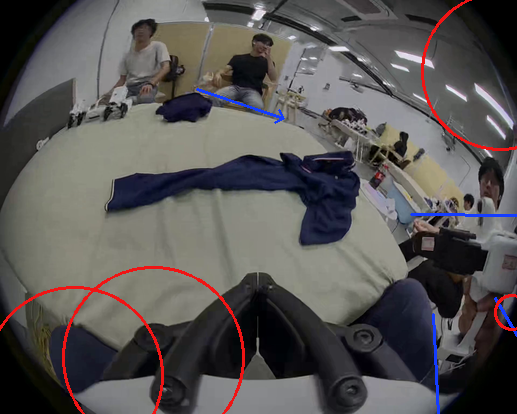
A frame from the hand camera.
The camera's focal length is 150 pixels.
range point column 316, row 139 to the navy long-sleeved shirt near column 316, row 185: 3.032 meters
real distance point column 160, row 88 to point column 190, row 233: 1.990 meters
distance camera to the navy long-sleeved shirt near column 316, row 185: 0.387 meters
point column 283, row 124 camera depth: 0.968 meters
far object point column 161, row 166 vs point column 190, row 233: Point column 161, row 166
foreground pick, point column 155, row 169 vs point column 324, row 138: Point column 155, row 169
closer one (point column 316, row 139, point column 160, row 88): Point column 160, row 88
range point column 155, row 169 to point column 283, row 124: 0.921 meters
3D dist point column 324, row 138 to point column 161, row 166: 3.723 meters
